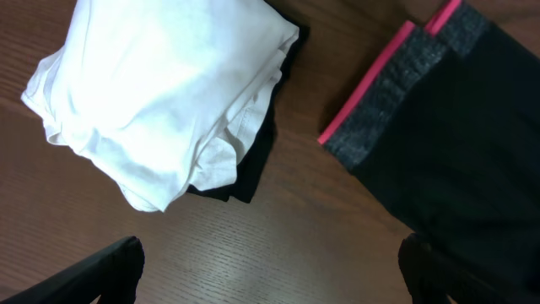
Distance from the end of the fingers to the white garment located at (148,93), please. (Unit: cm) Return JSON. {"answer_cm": 17.8}
